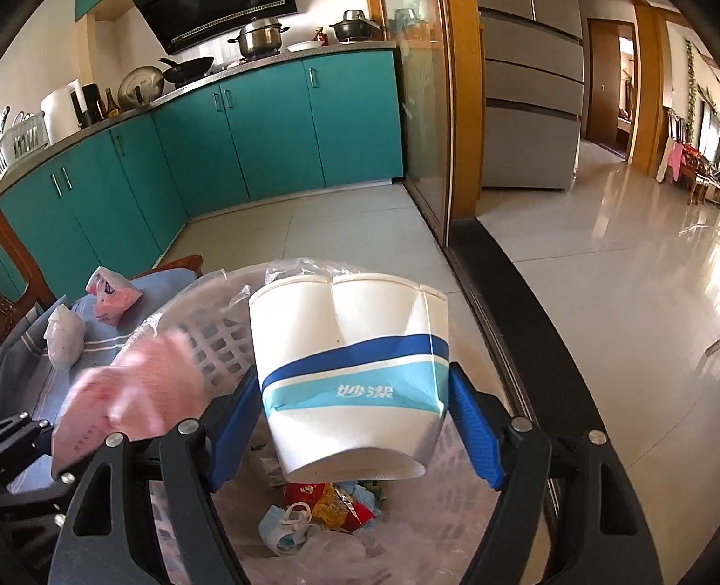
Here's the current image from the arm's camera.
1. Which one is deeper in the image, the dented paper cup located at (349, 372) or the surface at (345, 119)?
surface at (345, 119)
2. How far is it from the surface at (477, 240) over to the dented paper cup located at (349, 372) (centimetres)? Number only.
107.3
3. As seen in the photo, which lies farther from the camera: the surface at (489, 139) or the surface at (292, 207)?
surface at (292, 207)
